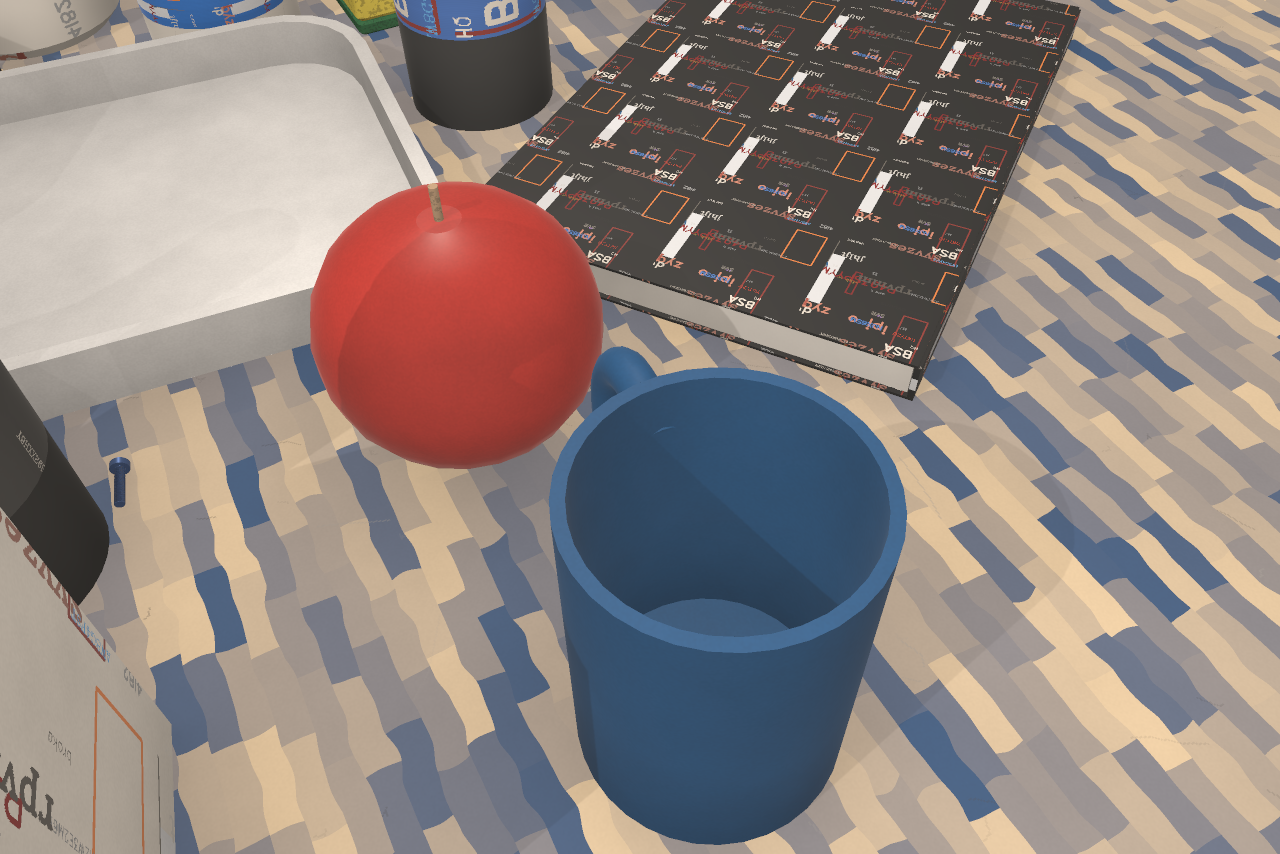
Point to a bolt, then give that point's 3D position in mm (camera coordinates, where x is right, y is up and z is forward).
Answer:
(119, 473), at (-153, -14, 307)

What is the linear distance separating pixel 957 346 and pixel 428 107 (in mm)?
235

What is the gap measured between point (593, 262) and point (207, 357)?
5.07 inches

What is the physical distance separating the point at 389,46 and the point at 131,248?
0.16 metres

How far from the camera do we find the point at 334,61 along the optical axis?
45.6cm

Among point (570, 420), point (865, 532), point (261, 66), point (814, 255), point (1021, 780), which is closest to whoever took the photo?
point (865, 532)

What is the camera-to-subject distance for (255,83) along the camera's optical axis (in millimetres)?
451

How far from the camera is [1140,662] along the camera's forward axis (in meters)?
0.27

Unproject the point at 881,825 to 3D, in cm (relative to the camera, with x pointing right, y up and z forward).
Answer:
(5.6, -9.2, 24.0)

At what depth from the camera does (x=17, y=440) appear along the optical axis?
0.823 feet

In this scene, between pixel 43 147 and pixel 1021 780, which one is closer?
pixel 1021 780

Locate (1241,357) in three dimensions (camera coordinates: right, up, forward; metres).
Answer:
(0.195, 0.023, 0.338)

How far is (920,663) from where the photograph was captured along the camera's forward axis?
26.7cm

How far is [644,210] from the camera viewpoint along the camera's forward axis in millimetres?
369

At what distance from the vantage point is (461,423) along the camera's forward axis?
268 mm

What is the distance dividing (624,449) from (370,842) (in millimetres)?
110

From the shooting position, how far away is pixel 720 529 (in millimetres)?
252

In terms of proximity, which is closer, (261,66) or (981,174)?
(981,174)
